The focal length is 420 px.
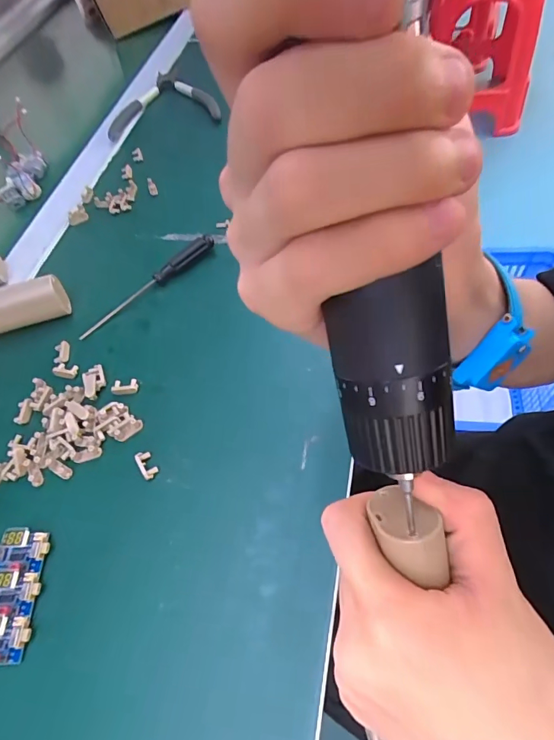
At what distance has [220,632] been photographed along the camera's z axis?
223 mm

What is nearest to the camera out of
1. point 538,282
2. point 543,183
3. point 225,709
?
point 225,709

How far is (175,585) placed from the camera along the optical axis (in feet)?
0.769

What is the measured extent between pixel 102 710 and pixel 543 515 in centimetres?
31.5

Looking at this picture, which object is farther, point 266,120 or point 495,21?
point 495,21

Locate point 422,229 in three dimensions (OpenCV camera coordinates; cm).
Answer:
(3.3, -3.2, 9.6)

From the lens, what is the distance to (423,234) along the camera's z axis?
9.7 centimetres

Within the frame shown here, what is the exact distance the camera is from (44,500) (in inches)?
10.49

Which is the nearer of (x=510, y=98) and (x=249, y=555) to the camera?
(x=249, y=555)

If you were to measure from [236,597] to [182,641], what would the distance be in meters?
0.035

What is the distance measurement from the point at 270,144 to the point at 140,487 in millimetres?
229

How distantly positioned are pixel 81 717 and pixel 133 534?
87 millimetres

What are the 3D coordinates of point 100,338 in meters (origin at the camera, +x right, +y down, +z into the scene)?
(-0.139, -0.024, 0.329)

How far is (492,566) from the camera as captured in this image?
6.04 inches

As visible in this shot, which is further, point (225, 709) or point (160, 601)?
point (160, 601)

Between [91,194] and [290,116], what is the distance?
40.0 cm

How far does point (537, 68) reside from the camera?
5.017ft

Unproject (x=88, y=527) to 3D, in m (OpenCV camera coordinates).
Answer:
(-0.116, 0.096, 0.257)

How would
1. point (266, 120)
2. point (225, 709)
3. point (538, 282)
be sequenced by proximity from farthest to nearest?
point (538, 282)
point (225, 709)
point (266, 120)

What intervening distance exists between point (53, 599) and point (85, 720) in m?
0.061

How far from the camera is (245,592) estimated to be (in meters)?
0.228

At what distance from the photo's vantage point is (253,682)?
0.694 feet

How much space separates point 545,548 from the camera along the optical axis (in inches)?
11.85
